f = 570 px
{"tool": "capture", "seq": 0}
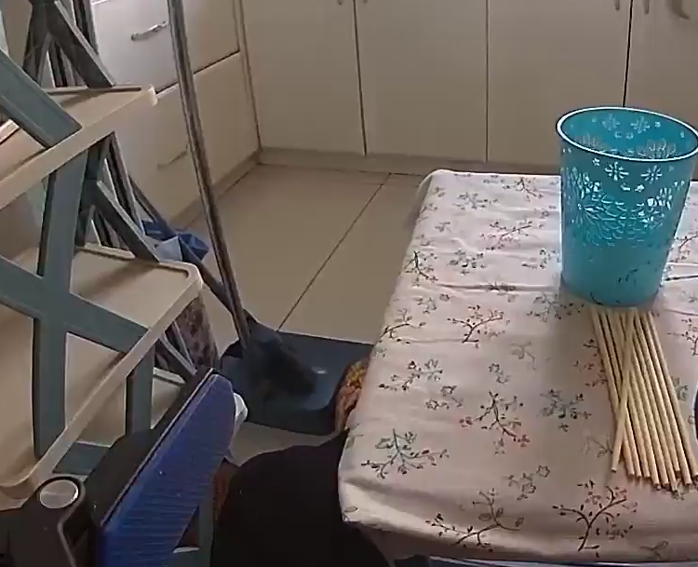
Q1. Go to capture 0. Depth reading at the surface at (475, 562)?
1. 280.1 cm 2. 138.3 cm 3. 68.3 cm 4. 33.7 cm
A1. 4

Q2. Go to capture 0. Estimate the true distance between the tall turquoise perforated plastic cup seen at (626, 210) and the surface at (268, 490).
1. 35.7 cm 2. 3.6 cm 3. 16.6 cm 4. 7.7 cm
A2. 1

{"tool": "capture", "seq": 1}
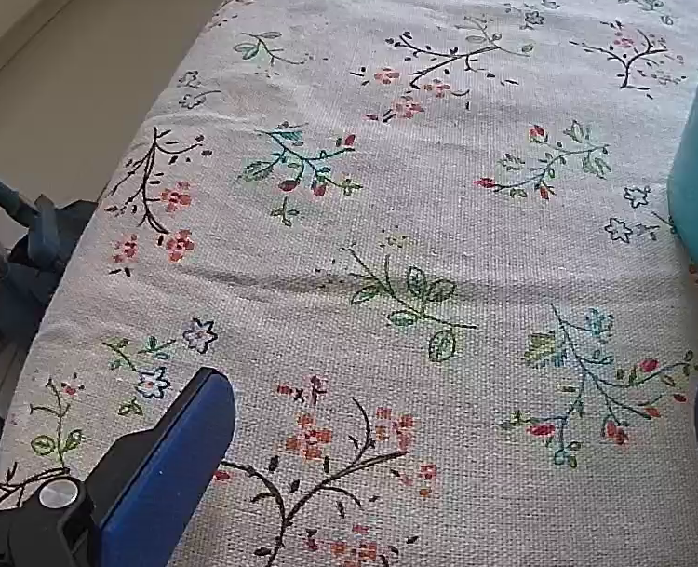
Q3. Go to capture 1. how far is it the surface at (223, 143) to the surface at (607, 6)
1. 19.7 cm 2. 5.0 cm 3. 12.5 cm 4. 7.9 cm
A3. 1

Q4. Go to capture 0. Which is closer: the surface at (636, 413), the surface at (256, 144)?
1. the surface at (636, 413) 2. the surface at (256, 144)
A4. 1

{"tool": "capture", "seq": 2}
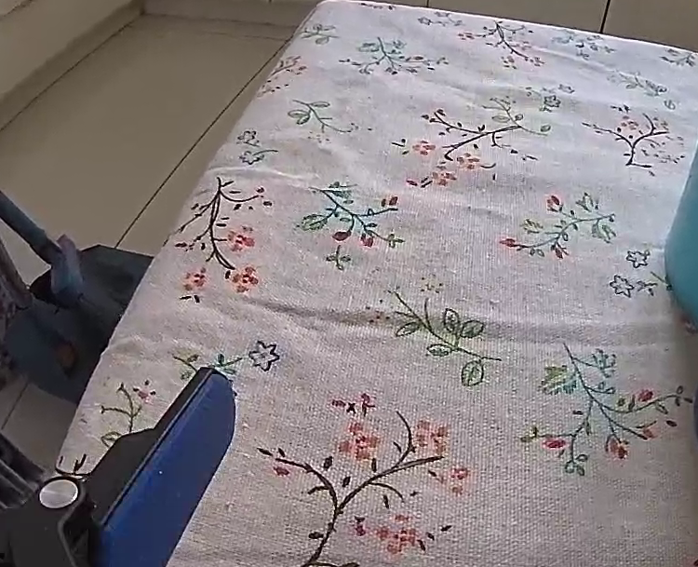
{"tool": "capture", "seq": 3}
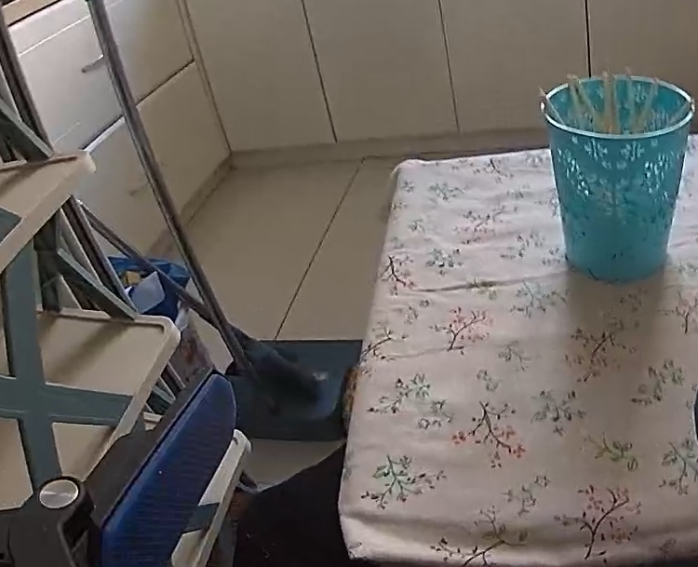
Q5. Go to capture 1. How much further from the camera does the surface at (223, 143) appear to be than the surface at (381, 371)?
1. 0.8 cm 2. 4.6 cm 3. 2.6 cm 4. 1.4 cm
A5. 2

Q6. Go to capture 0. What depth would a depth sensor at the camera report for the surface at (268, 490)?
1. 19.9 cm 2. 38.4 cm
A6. 2

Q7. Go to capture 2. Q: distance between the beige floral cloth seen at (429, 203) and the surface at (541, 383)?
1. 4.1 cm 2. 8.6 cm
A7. 2

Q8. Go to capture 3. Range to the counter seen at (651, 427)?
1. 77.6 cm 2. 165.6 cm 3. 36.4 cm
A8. 3

